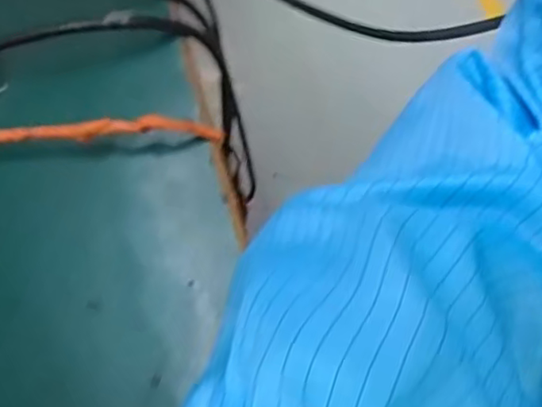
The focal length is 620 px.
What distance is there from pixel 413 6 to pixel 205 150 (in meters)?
1.494

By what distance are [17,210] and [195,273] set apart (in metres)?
0.086

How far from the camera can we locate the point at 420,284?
146 mm

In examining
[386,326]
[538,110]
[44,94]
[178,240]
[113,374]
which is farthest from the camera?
[44,94]

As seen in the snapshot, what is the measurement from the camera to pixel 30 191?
27.8 centimetres

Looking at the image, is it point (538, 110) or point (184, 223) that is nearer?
point (538, 110)

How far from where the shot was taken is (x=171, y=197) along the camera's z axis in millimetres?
275

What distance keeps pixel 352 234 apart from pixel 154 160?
5.56 inches

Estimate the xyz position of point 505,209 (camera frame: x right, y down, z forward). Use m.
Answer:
(0.073, 0.002, 0.193)

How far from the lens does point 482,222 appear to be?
0.193 metres

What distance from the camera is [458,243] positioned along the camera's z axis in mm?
165

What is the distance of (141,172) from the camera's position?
0.281 meters

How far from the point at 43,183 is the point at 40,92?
5.2 centimetres

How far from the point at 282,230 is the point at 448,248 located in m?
0.050

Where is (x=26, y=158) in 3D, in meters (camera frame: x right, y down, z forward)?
(-0.111, -0.020, 0.284)

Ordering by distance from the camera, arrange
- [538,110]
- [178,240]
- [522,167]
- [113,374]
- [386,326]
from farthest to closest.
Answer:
1. [178,240]
2. [113,374]
3. [538,110]
4. [522,167]
5. [386,326]

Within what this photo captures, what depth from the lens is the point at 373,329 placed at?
0.436 ft

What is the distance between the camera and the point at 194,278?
0.257 meters

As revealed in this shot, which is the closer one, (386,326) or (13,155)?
(386,326)

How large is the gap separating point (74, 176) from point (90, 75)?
58 millimetres

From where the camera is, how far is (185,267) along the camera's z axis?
26.1 centimetres

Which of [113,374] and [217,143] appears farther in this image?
[217,143]

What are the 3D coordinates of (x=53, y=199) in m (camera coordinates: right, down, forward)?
(-0.097, -0.002, 0.277)
